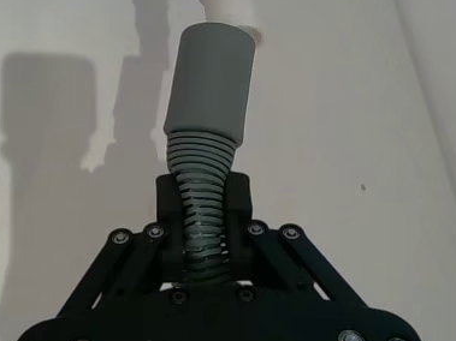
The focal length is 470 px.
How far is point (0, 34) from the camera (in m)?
0.308
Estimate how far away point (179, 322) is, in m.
0.114
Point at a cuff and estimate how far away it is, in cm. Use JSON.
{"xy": [211, 79], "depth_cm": 17.5}
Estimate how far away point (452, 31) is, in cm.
54.4
